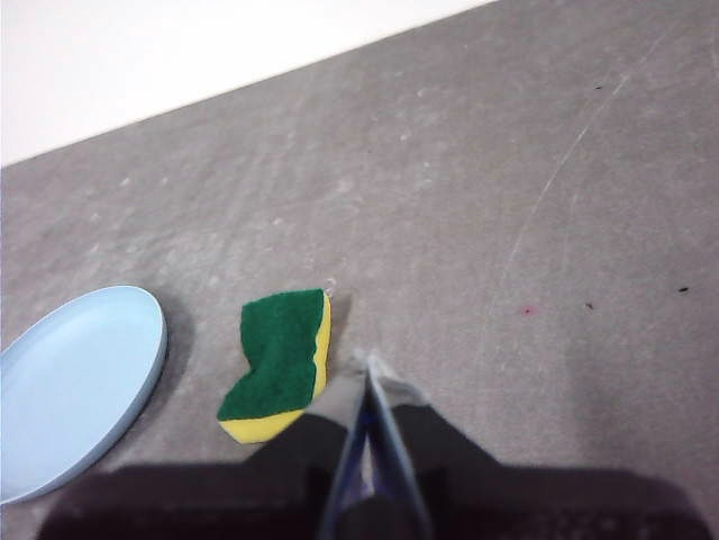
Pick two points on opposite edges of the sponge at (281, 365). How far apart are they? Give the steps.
True size ≈ 6.0 cm
Edge pixels: (245, 357), (327, 377)
Apparent size = √((327 − 245)² + (377 − 357)²) = 84 px
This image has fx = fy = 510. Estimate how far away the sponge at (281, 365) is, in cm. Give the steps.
Depth = focal length × true size / apparent size = 510 × 6.0 / 84 = 36.4 cm
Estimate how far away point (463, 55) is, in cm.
60.7
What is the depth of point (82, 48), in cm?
78.4
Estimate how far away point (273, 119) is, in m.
0.68
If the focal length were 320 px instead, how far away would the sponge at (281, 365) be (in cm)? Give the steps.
Depth = focal length × true size / apparent size = 320 × 6.0 / 84 = 22.9 cm
